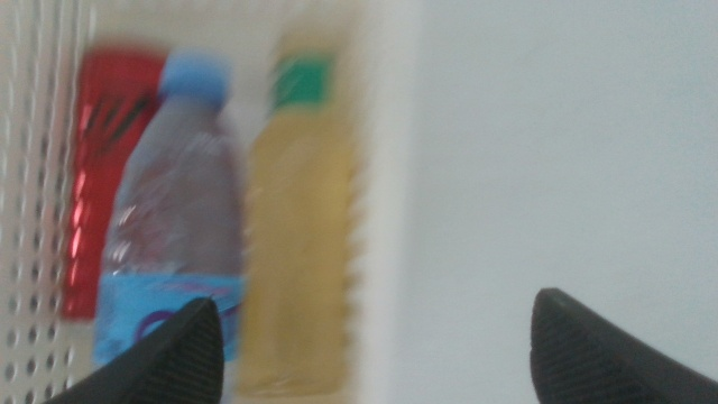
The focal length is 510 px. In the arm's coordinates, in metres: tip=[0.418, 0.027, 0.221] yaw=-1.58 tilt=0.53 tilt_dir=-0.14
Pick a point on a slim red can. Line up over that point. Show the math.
Slim red can: at (107, 168)
Spot straight below the gripper: (350, 299)
Gap right in the picture ≈ -0.133 m
Gap up in the picture ≈ 0.079 m
Picture right, in the arm's axes = (cos(yaw), sin(yaw)) = (cos(-1.58), sin(-1.58)) = (-0.009, -1.000)
Picture up, in the arm's axes = (-sin(yaw), cos(yaw)) = (1.000, -0.009)
Move = gap right * picture right + gap up * picture up = -0.133 * (-0.009, -1.000) + 0.079 * (1.000, -0.009) = (0.080, 0.132) m
Goal = tip + move = (0.418, 0.027) + (0.080, 0.132) = (0.498, 0.159) m
Length of the move = sqrt(0.080^2 + 0.132^2) = 0.154 m
Already lined up (within 0.02 m)? 0.154 >= 0.02, so no
